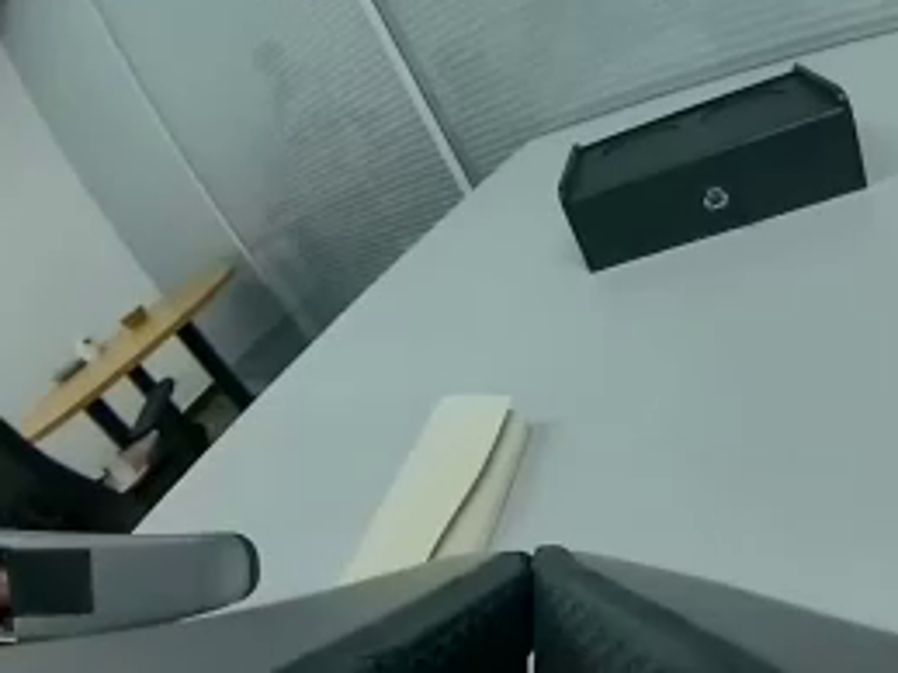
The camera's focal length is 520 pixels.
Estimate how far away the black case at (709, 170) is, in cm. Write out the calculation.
Real size ≈ 24.4 cm
Opposite edges: (570, 221), (854, 119)
Size in the image = √((854 − 570)² + (221 − 119)²) = 302 px
Distance = focal length × real size / size in the image = 520 × 24.4 / 302 = 42.0 cm
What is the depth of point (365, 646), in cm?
6.5
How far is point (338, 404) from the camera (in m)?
0.478
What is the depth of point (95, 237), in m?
2.230
